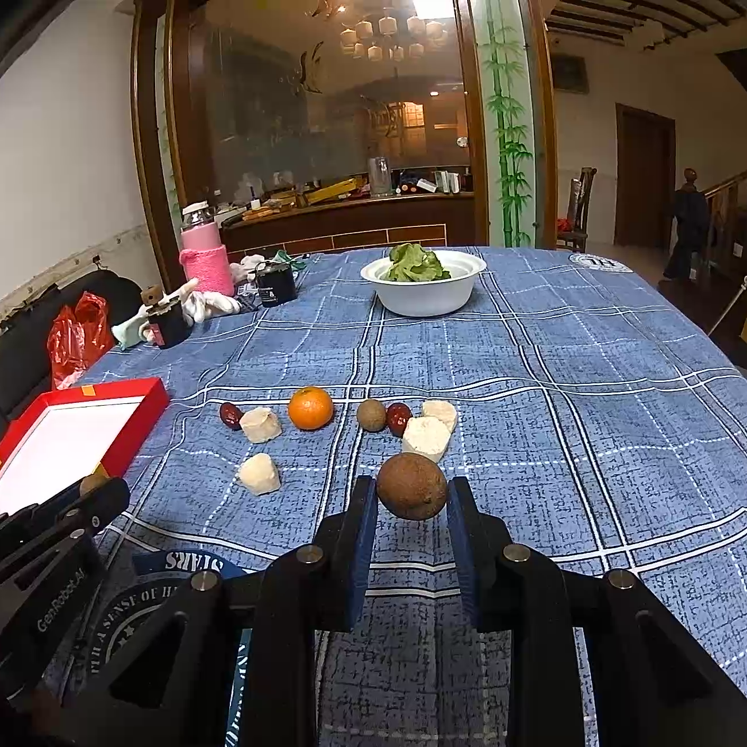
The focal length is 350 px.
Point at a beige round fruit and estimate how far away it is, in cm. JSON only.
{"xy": [411, 481], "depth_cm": 11.1}
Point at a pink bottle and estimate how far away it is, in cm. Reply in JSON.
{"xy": [203, 258], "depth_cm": 48.0}
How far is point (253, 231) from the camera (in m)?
1.159
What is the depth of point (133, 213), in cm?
124.2
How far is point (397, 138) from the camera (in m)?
1.075
